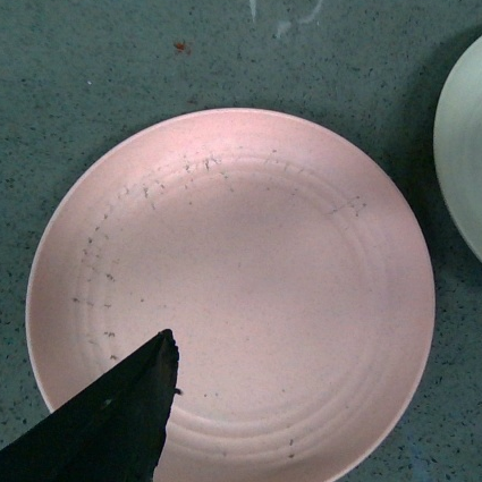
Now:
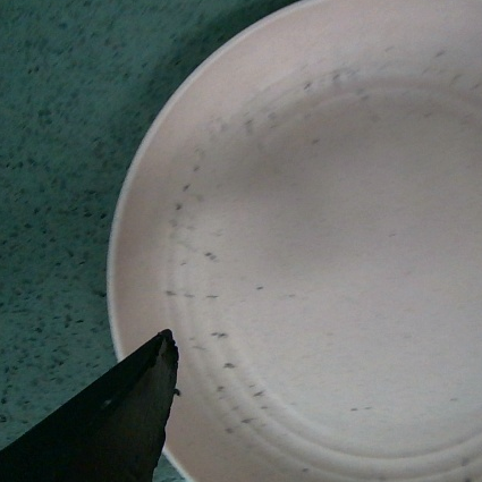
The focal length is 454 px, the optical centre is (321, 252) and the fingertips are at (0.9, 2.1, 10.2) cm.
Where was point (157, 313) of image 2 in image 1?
[63, 313]
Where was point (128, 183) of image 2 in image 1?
[53, 219]
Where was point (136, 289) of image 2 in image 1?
[50, 295]
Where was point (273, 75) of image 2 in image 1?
[164, 160]
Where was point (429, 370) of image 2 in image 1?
[264, 366]
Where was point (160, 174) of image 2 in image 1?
[78, 216]
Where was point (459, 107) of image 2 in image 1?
[289, 184]
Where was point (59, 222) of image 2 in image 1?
[7, 252]
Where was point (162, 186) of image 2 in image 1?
[79, 225]
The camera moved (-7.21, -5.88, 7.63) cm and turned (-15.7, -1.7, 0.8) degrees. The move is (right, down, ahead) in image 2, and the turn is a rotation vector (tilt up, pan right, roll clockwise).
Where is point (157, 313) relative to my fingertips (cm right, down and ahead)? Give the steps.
In image 1: (63, 313)
Lens distortion: small
Corrected for the turn = (63, 313) rotated by (15.7, 1.7, -0.8) degrees = (81, 191)
Parallax in y = 191 - 313 = -122 px
Pixels from centre = 191 - 252 = -61 px
Depth = (focal length * move down - pixels from centre * move ahead) / parallax = (454 * (-5.88) - (-61) * 7.63) / (-122) = (-2669.52 - (-465.43)) / (-122) = -2204.09 / (-122) = 18.1 cm
Right of the camera = (x - centre x) * depth / focal length = (157 - 321) * 18.1 / 454 = -6.5 cm
Down from the camera = (y - centre y) * depth / focal length = (313 - 252) * 18.1 / 454 = 2.4 cm
Offset = (right, down, depth) - fingertips = (-6.5, 2.4, 18.1) - (0.9, 2.1, 10.2) = (-7.4, 0.3, 7.9) cm
Between the fingers? no
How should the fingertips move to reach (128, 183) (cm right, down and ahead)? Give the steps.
In image 1: (53, 219)
Lens distortion: small
Corrected for the turn = (53, 219) rotated by (15.7, 1.7, -0.8) degrees = (55, 94)
Parallax in y = 94 - 183 = -89 px
Pixels from centre = 94 - 252 = -158 px
Depth = (focal length * move down - pixels from centre * move ahead) / parallax = (454 * (-5.88) - (-158) * 7.63) / (-89) = (-2669.52 - (-1205.54)) / (-89) = -1463.98 / (-89) = 16.4 cm
Right of the camera = (x - centre x) * depth / focal length = (128 - 321) * 16.4 / 454 = -7.0 cm
Down from the camera = (y - centre y) * depth / focal length = (183 - 252) * 16.4 / 454 = -2.5 cm
Offset = (right, down, depth) - fingertips = (-7.0, -2.5, 16.4) - (0.9, 2.1, 10.2) = (-7.9, -4.6, 6.2) cm
Between the fingers? no
